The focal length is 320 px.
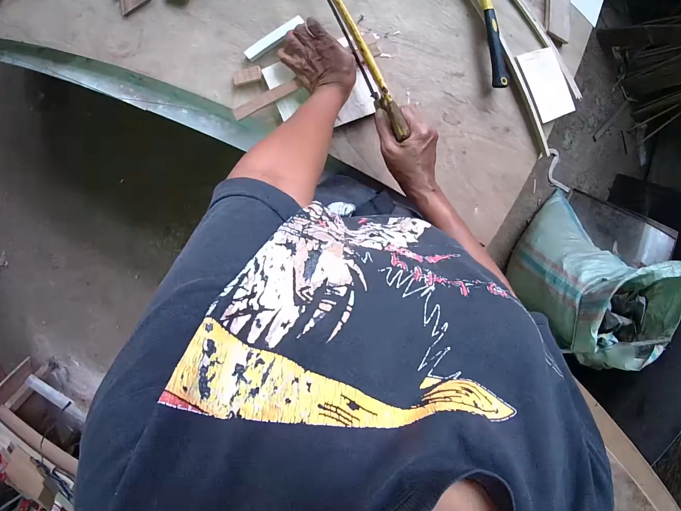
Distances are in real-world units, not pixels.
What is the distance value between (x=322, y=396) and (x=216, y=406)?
0.158 ft

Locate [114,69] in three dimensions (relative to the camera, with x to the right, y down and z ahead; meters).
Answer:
(-0.424, -0.355, 0.409)

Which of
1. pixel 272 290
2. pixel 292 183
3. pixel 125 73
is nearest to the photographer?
pixel 272 290

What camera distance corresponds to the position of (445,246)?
0.275 meters

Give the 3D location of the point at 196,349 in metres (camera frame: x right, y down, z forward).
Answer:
(-0.064, 0.041, 0.126)

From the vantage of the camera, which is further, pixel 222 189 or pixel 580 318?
pixel 580 318

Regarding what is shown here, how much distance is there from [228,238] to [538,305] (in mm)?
1231

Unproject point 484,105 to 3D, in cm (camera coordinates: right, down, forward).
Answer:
(24.3, -25.3, 45.3)

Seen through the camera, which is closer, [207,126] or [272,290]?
[272,290]

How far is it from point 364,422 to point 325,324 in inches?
2.07

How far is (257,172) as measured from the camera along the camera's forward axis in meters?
0.233

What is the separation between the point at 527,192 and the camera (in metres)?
1.299

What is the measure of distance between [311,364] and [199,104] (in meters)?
0.493

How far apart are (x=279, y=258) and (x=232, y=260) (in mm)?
27

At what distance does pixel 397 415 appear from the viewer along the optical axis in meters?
0.148

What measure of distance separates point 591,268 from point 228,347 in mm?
1239

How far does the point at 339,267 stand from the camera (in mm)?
178

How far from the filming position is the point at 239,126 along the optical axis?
1.556 ft

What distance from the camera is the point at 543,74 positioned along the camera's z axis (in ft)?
1.350

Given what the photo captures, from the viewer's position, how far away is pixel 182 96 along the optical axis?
451mm

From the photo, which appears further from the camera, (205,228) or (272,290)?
(205,228)

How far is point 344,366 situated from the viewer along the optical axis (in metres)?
0.148

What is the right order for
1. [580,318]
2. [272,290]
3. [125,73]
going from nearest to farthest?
[272,290]
[125,73]
[580,318]
